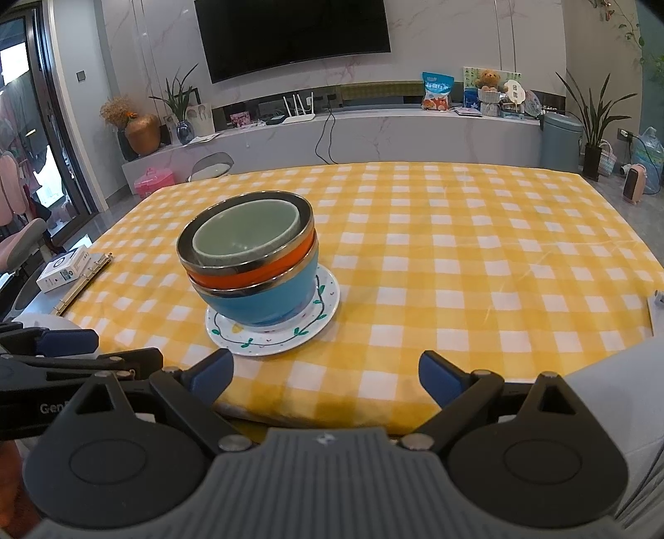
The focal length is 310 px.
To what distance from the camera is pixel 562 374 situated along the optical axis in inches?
8.41

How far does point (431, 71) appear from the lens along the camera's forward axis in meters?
1.507

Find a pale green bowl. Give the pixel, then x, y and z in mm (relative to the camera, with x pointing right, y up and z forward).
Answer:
(244,236), at (-81, 41, 297)

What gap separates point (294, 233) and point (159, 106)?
2.470 m

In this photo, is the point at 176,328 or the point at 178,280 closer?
the point at 176,328

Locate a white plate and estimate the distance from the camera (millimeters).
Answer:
(265,341), 288 millimeters

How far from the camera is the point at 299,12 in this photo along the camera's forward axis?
4.356ft

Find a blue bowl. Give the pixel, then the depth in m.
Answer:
(265, 300), 0.259 m

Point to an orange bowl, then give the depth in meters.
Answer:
(250, 275), 0.256 meters

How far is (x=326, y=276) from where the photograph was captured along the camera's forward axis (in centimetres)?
33.7

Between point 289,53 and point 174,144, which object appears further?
point 174,144

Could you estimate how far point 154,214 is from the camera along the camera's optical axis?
640 millimetres

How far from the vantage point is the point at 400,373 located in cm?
25.5

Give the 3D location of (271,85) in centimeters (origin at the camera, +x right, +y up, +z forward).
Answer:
(-37.1, 128.7, 176.4)

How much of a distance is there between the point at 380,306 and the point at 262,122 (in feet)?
6.371

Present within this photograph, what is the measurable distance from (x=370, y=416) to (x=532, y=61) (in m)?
2.158

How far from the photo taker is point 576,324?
24.9 cm

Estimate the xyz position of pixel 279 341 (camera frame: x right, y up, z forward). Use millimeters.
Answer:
(-45, -58, 287)

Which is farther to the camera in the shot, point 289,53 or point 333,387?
point 289,53

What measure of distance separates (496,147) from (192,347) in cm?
182.1

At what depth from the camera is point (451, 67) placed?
4.770 ft
